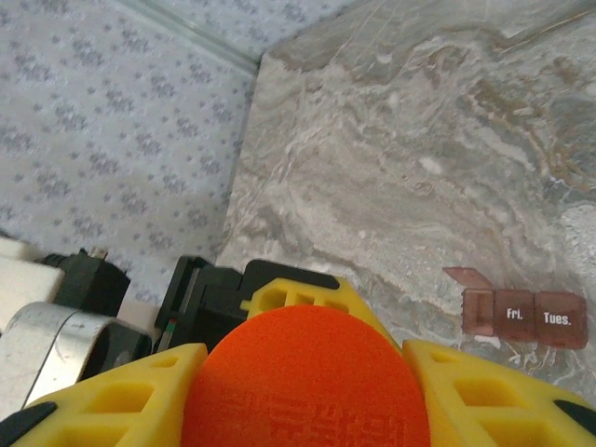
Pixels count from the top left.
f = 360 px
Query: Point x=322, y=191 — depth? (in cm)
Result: ~52.0 cm
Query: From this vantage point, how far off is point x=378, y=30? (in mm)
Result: ~497 mm
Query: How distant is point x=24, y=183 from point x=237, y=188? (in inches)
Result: ~13.6 in
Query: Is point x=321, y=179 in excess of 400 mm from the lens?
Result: yes
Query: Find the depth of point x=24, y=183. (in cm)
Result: ~57.5 cm
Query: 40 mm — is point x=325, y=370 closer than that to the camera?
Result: no
